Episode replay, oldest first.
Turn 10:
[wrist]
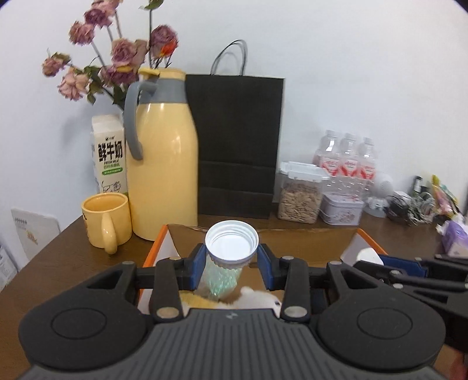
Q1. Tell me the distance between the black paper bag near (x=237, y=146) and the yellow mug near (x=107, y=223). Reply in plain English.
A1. The straight-line distance between the black paper bag near (x=237, y=146) and the yellow mug near (x=107, y=223) is 31 cm.

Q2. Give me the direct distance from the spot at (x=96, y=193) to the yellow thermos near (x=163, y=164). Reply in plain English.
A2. distance from the spot at (x=96, y=193) to the yellow thermos near (x=163, y=164) is roughly 46 cm

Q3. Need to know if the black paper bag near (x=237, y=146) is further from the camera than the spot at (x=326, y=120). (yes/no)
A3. no

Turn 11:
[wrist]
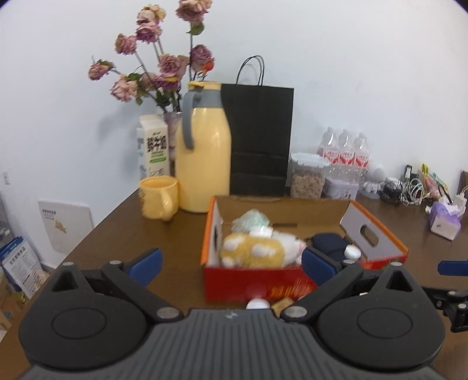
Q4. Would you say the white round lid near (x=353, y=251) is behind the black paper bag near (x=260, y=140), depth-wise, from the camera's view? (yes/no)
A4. no

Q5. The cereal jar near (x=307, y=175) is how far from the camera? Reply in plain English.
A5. The depth of the cereal jar near (x=307, y=175) is 61 cm.

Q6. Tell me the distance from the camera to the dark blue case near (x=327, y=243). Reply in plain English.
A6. The dark blue case near (x=327, y=243) is at a depth of 37 cm.

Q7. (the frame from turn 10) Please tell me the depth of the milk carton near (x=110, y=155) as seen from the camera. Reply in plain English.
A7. Seen from the camera, the milk carton near (x=110, y=155) lies at a depth of 42 cm.

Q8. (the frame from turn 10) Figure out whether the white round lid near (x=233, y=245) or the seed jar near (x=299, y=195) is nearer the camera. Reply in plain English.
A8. Weighing the seed jar near (x=299, y=195) against the white round lid near (x=233, y=245) for camera distance, the nearer is the white round lid.

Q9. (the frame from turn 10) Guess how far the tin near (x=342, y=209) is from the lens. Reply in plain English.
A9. Looking through the camera, the tin near (x=342, y=209) is about 49 cm away.

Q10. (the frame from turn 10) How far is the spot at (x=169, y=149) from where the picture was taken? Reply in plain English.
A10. Looking through the camera, the spot at (x=169, y=149) is about 34 cm away.

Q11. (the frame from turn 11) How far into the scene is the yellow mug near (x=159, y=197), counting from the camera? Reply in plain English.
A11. The range from the camera to the yellow mug near (x=159, y=197) is 46 cm.

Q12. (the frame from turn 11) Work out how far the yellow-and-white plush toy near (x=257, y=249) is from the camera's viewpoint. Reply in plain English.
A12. The yellow-and-white plush toy near (x=257, y=249) appears at a camera distance of 29 cm.

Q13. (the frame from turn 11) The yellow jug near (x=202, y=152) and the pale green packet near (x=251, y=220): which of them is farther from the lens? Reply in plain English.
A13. Looking at the yellow jug near (x=202, y=152) and the pale green packet near (x=251, y=220), the one further back is the yellow jug.

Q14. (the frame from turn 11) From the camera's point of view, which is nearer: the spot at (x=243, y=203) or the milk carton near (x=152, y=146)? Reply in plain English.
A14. In the depth comparison of the spot at (x=243, y=203) and the milk carton near (x=152, y=146), the closer one is the spot at (x=243, y=203).

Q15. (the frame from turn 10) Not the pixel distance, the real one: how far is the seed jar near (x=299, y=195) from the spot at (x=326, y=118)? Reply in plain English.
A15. The spot at (x=326, y=118) lies at a distance from the seed jar near (x=299, y=195) of about 25 cm.

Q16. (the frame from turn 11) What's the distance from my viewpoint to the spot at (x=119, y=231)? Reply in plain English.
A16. The spot at (x=119, y=231) is at a depth of 43 cm.

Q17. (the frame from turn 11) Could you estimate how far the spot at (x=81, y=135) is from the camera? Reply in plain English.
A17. The spot at (x=81, y=135) is at a depth of 73 cm.

